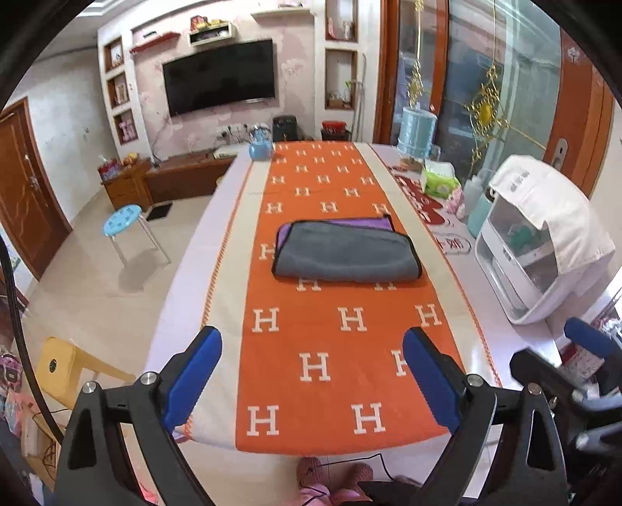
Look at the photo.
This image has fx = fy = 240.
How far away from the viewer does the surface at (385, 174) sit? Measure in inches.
That's 32.0 in.
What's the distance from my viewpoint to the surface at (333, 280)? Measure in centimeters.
That's 46.0 cm.
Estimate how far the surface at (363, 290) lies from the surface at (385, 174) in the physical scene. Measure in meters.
About 0.559 m apart.
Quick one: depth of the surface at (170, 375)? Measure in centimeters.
6.9 cm.
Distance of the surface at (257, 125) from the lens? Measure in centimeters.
82.2 cm.
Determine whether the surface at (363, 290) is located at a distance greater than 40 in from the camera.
no
